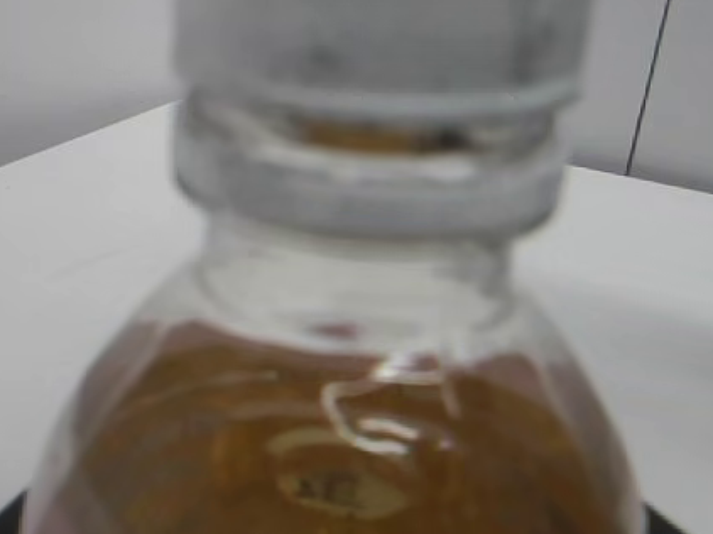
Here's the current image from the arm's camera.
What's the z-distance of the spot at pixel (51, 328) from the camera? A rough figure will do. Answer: 0.33 m
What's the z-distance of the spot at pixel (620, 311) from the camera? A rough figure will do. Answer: 0.39 m
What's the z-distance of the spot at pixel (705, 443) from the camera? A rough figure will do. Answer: 0.30 m
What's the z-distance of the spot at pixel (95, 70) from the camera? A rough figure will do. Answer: 0.63 m
